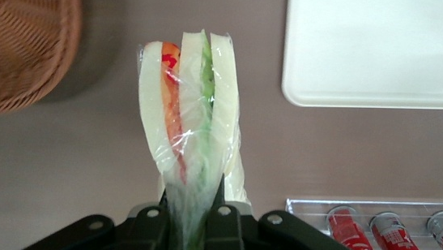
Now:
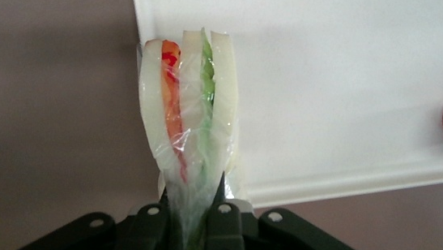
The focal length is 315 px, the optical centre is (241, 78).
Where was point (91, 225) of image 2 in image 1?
on the gripper
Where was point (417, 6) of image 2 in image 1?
out of view
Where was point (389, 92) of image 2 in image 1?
[440, 41]
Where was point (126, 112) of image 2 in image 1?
[267, 32]
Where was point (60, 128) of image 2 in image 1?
hidden
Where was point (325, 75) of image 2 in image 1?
[399, 24]
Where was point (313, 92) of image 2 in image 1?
[389, 34]
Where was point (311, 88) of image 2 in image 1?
[388, 32]
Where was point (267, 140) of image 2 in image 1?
[353, 63]
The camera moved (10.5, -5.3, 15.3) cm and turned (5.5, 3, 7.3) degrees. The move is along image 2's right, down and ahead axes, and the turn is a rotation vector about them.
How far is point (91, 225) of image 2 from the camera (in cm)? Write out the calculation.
Match in image 1: it moves with the camera, so can't triangulate
Depth ≈ 10.4 cm
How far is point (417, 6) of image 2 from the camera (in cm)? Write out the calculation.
Match in image 1: out of view, so can't triangulate
Depth ≈ 26.5 cm
